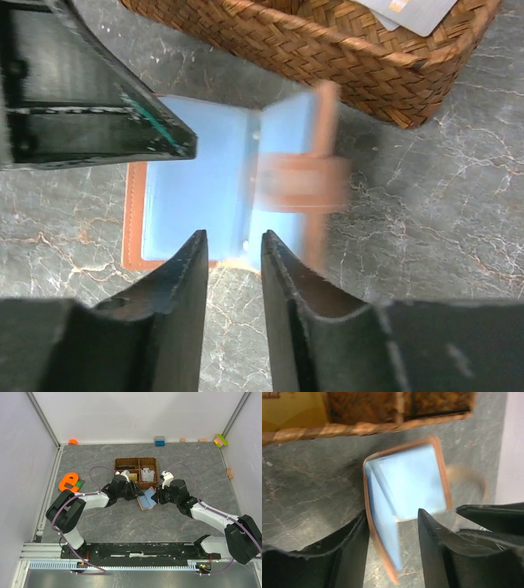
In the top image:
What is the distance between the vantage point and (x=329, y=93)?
0.572 ft

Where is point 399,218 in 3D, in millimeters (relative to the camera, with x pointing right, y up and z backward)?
(80, -13, -212)

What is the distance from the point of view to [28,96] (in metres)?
0.135

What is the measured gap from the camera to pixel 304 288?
0.281 feet

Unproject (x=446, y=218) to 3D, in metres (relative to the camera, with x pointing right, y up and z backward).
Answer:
(0.103, -0.013, -0.205)

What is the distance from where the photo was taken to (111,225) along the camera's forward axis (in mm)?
267

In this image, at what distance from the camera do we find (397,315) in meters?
0.034

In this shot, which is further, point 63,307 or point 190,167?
point 190,167

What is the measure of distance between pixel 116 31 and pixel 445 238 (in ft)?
0.940

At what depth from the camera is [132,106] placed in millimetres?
151

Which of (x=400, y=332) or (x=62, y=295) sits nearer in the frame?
(x=400, y=332)

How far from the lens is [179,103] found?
0.188 metres

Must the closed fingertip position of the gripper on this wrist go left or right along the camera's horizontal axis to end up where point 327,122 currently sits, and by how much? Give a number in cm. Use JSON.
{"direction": "right", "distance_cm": 4.3}

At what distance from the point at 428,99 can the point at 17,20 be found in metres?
0.181

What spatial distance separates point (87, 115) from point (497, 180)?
0.692 ft

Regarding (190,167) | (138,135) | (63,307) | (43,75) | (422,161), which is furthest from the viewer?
(422,161)

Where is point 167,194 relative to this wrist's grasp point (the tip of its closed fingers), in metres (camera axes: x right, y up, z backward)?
(-0.039, 0.018, -0.039)

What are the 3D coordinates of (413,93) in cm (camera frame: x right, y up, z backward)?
(7.1, 4.8, -17.1)

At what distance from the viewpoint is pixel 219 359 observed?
233 millimetres

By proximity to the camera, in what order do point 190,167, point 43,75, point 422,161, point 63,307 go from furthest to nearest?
1. point 422,161
2. point 190,167
3. point 43,75
4. point 63,307

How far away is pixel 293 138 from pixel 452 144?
100mm

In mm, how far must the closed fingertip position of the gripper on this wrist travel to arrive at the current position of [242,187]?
53

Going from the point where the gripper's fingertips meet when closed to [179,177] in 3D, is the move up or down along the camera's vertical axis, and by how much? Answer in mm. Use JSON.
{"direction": "up", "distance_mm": 27}

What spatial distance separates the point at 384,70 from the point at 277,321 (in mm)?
124

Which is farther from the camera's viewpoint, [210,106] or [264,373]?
[264,373]

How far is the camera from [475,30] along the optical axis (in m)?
0.137

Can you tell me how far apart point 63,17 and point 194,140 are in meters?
0.072
